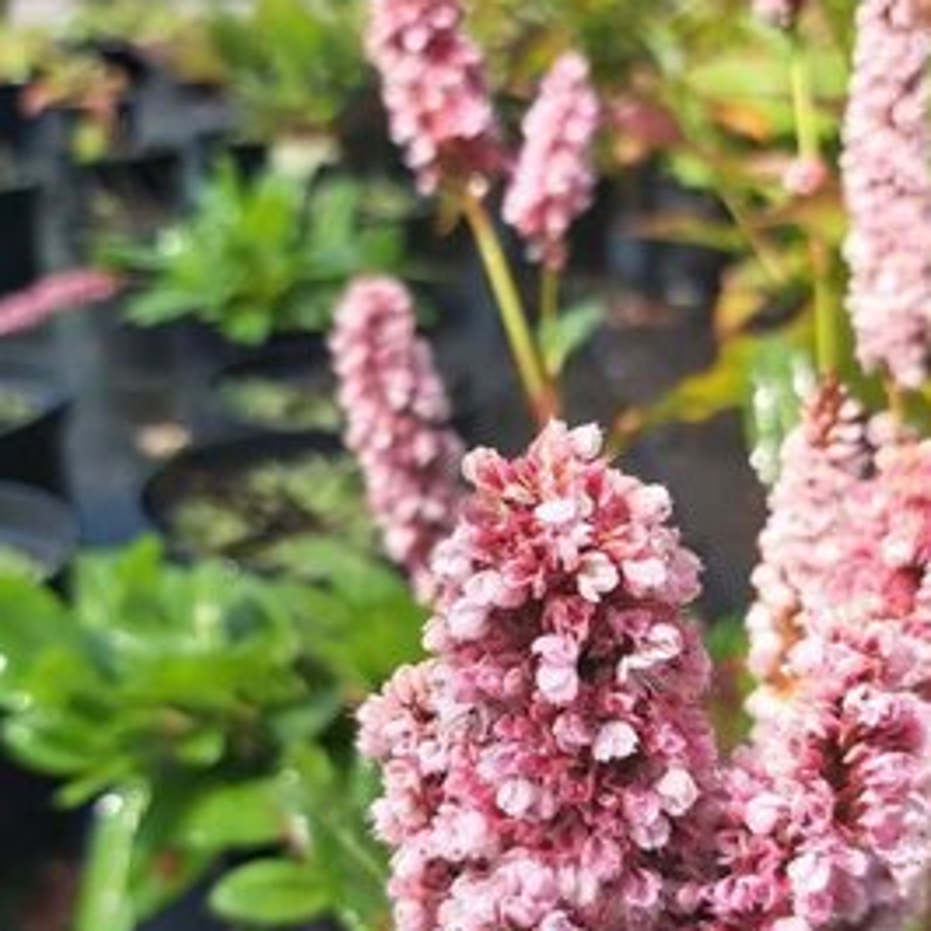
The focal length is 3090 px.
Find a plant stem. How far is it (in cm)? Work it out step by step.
Location: (813, 243)
Opposite edges: (799, 47), (827, 372)
Apparent size = sqrt((827 - 799)^2 + (372 - 47)^2) = 326 px
Actual size ≈ 4.4 cm
Depth = focal length * actual size / apparent size = 3090 * 4.4 / 326 = 41.7 cm
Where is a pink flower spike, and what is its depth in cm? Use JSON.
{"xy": [565, 873], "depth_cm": 27.7}
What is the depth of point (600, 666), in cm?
27.3
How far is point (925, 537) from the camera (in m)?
0.320
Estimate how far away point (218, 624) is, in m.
0.523
